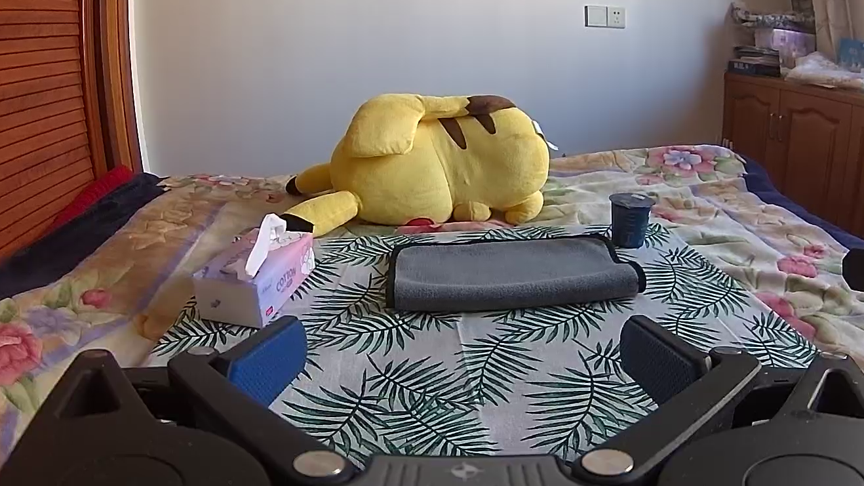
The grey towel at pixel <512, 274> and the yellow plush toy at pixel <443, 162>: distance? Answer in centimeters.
30.4 cm.
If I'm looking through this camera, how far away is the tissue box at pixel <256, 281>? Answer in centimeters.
45.0 cm.
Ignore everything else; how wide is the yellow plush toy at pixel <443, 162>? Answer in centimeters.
21.4 cm.
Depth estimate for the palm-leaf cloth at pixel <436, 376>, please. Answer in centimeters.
39.8 cm.
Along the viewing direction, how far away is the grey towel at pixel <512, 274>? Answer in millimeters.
556 mm.
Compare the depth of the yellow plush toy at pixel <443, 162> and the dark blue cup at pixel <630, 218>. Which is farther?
The yellow plush toy.
